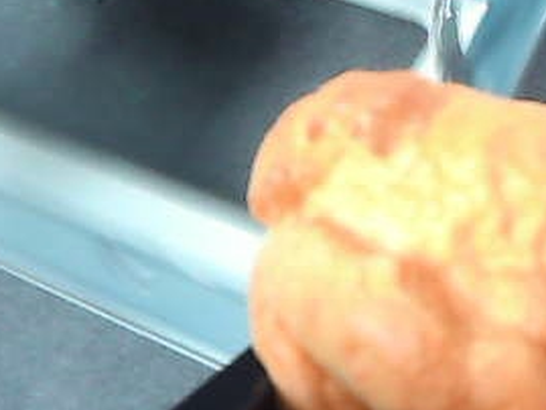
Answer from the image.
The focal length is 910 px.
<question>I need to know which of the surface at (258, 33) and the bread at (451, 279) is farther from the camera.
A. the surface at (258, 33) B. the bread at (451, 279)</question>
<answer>A</answer>
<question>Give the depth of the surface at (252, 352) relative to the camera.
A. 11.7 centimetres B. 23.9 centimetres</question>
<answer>A</answer>
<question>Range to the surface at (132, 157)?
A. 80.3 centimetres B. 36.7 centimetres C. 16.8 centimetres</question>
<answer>B</answer>
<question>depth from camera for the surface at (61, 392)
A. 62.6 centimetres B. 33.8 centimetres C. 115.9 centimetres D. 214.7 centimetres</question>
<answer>B</answer>
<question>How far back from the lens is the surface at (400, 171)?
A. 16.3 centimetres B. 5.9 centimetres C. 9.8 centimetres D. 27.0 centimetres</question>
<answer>C</answer>
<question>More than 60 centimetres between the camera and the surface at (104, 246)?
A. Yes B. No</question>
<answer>B</answer>
